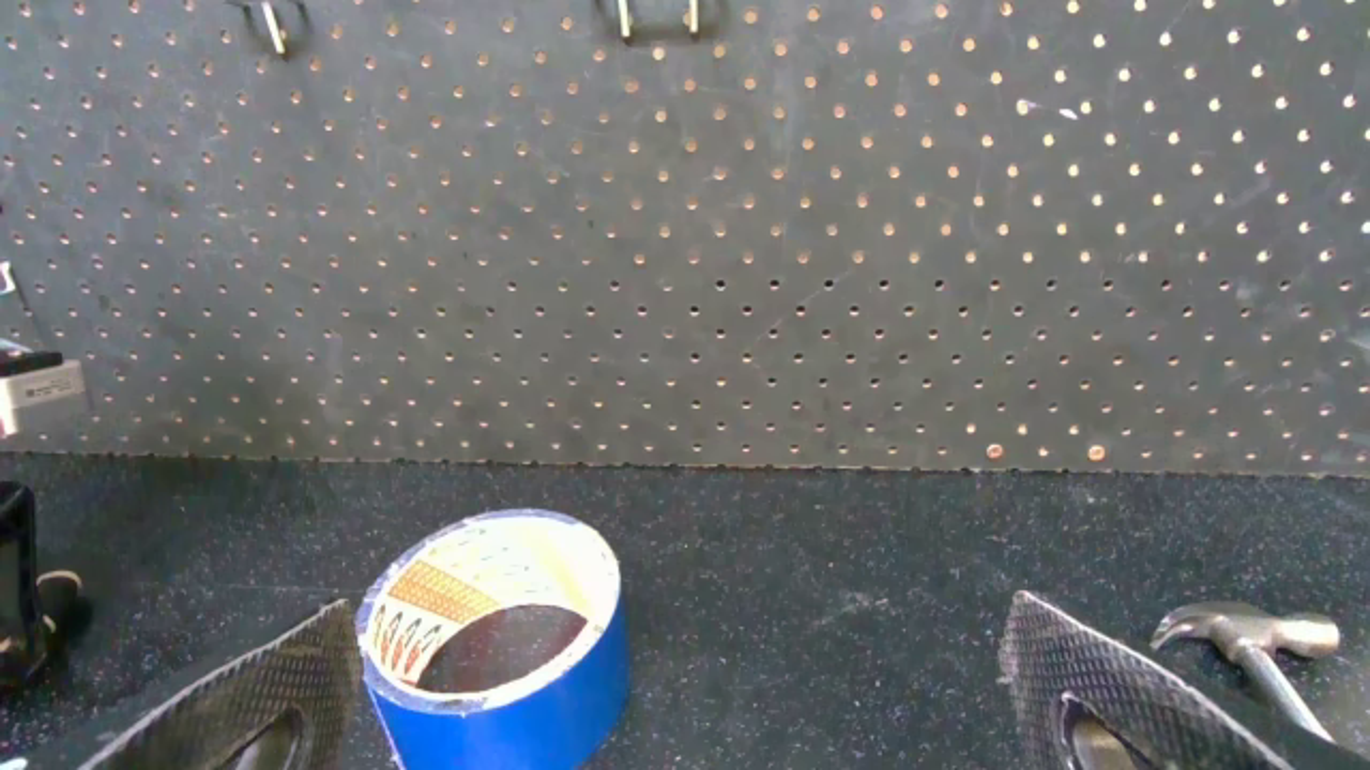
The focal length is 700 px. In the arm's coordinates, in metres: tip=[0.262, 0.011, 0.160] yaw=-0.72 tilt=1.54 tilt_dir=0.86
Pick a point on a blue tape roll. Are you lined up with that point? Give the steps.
Blue tape roll: at (497, 629)
Where the gripper would land if it went straight down: below the image
Offset right in the image ~ -0.085 m
Offset up in the image ~ 0.132 m
Image right, in the arm's axes = (cos(yaw), sin(yaw)) = (cos(-0.72), sin(-0.72)) = (0.752, -0.659)
Image up, in the arm's axes = (-sin(yaw), cos(yaw)) = (0.659, 0.752)
Move = offset right * image right + offset up * image up = -0.085 * (0.752, -0.659) + 0.132 * (0.659, 0.752) = (0.023, 0.155) m
New position = tip + move = (0.262, 0.011) + (0.023, 0.155) = (0.285, 0.166) m
Distance to move = sqrt(0.023**2 + 0.155**2) = 0.157 m
Lined up (within 0.02 m)? 0.157 >= 0.02, so no
